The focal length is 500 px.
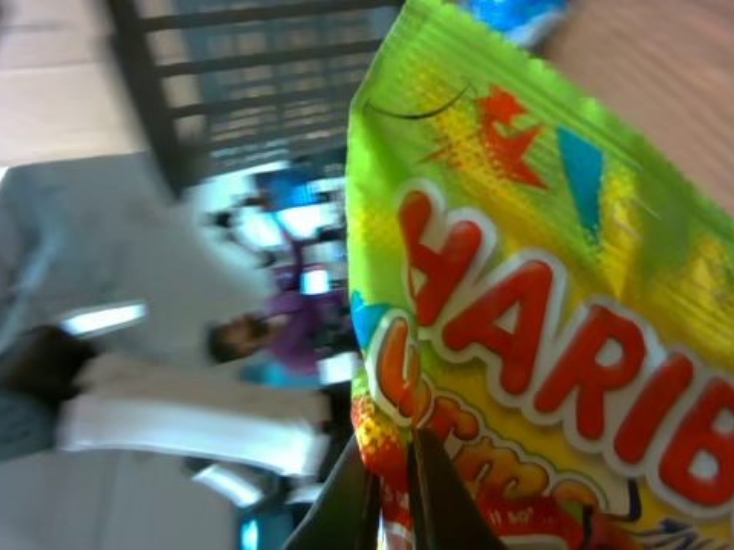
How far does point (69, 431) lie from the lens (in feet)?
1.244

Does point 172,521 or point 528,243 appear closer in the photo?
point 528,243

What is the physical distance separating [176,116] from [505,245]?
39.9cm

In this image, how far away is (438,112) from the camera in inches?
4.94

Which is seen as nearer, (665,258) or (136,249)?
(665,258)

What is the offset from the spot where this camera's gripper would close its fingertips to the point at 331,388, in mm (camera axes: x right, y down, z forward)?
(-36, 65, 341)

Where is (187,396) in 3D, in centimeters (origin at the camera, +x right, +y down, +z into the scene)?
(-14.3, 9.8, 40.6)

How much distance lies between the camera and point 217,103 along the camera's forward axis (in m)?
0.444

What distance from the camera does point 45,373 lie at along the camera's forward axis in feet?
1.212

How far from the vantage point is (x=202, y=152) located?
0.469 meters

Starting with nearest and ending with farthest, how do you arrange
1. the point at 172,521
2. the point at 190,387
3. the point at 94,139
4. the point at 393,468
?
the point at 393,468 < the point at 190,387 < the point at 94,139 < the point at 172,521

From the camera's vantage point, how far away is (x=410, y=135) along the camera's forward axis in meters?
0.124

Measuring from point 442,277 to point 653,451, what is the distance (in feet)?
0.225

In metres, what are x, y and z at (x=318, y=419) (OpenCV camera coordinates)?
(-0.040, 0.123, 0.426)

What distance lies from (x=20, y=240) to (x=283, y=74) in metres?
3.177

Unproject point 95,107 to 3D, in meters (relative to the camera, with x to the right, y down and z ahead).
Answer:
(-1.283, -0.795, 2.408)

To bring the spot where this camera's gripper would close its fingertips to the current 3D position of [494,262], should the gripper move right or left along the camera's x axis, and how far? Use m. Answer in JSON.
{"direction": "right", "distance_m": 0.026}

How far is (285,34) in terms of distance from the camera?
1.379 feet

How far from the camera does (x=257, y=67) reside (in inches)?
17.07

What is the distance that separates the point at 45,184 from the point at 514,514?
3613mm

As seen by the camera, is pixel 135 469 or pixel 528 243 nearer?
pixel 528 243

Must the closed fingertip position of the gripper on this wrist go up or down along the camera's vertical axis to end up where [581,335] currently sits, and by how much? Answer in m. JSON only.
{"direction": "up", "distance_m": 0.020}

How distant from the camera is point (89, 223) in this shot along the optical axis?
324.5 cm

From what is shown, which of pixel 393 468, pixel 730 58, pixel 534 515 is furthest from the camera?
pixel 730 58

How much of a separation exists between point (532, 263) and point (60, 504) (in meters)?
3.576

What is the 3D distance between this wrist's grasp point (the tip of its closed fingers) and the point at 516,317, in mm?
45

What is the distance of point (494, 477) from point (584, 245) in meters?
0.060
